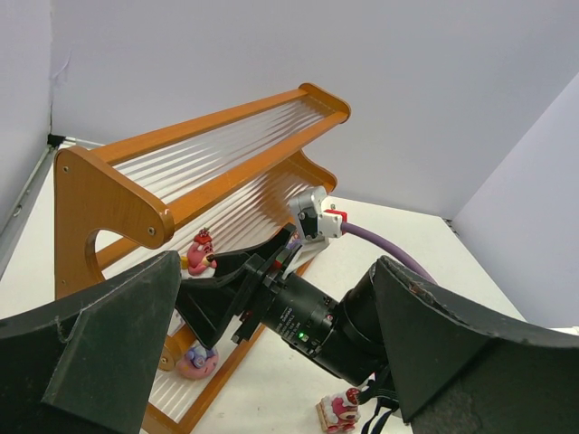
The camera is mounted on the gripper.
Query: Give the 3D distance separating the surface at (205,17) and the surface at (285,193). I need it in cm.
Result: 37.1 cm
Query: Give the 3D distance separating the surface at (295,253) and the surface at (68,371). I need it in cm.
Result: 25.1 cm
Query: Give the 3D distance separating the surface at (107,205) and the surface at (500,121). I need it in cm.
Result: 106.4 cm
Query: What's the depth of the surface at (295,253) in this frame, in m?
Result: 0.320 m
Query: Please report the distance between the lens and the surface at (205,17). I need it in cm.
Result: 67.5 cm
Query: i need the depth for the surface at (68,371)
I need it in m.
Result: 0.075 m
